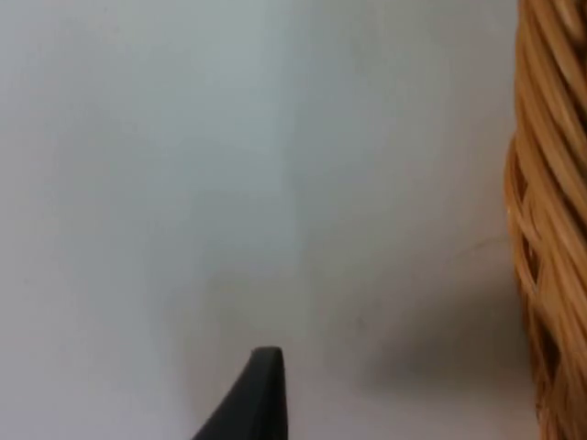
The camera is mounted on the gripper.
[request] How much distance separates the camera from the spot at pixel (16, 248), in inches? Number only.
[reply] 5.5
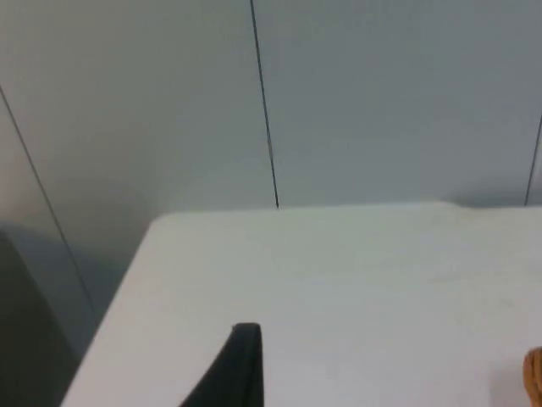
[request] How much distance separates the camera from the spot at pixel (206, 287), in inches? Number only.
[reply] 28.1
